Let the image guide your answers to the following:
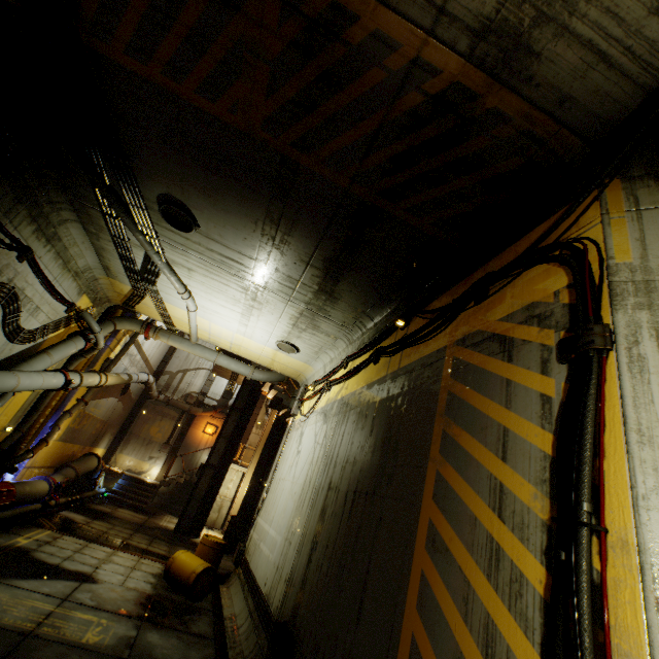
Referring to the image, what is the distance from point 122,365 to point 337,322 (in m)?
13.4

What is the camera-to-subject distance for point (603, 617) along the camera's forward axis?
1.82 metres

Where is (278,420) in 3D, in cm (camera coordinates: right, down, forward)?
(-290, 518, 1873)

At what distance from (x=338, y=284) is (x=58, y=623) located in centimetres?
774

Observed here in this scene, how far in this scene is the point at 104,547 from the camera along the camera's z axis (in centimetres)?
983

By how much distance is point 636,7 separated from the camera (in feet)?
8.94

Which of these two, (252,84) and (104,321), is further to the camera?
(104,321)

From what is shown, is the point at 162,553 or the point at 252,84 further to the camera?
the point at 162,553

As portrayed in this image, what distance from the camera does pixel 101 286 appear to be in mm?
11328

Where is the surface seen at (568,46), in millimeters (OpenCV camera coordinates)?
(2208, -2607, 3039)

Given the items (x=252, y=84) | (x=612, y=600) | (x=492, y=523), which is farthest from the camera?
(x=252, y=84)

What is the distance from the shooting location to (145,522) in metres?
14.8

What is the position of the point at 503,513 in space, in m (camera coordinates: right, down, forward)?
(1.42, 1.51, 2.71)

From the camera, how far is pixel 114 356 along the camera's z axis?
14750 mm

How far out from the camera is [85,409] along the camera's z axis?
14.9 meters

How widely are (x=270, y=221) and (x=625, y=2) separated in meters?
5.05

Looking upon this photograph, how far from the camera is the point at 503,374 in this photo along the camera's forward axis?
3.38m

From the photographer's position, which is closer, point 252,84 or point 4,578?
point 252,84

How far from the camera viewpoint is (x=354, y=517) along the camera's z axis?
16.3 ft

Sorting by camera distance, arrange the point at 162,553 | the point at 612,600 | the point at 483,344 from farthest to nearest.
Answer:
the point at 162,553, the point at 483,344, the point at 612,600

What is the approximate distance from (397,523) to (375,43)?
17.5 feet

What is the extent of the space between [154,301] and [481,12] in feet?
35.8

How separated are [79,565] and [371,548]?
8098 millimetres
